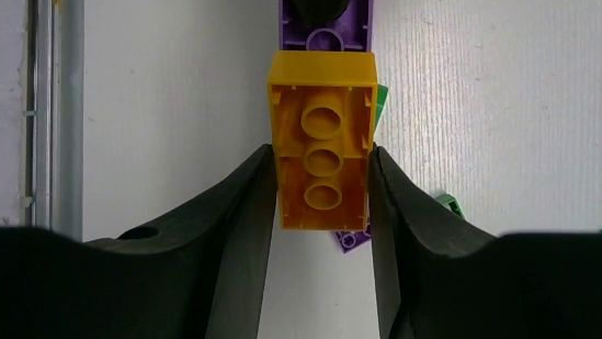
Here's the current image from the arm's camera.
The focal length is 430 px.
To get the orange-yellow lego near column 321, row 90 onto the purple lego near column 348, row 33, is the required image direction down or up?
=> Up.
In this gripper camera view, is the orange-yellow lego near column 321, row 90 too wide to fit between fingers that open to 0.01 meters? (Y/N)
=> Y.
